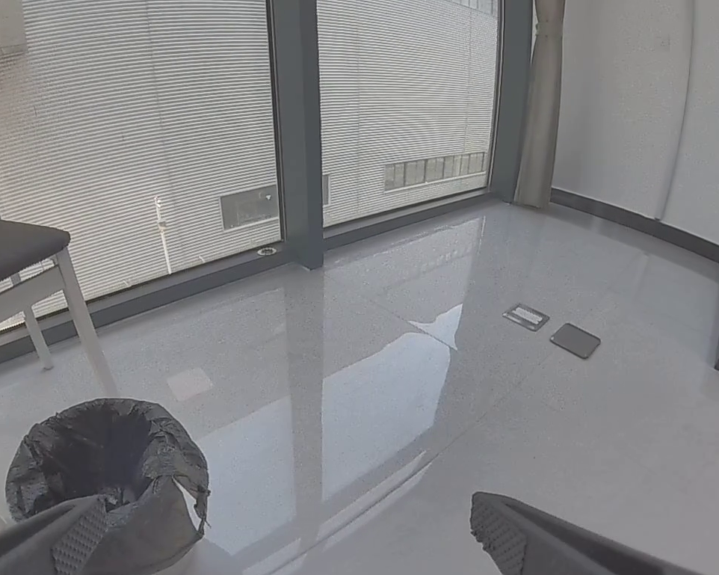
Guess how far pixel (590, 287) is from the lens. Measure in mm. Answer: I'd estimate 1393 mm.
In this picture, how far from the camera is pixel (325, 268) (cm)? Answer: Its depth is about 141.3 cm.
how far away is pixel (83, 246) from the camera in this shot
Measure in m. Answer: Somewhere near 0.963 m.
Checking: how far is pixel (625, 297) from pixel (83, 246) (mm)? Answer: ~1865 mm
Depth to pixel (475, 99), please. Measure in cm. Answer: It's about 203.2 cm away.
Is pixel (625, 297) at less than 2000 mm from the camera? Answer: Yes
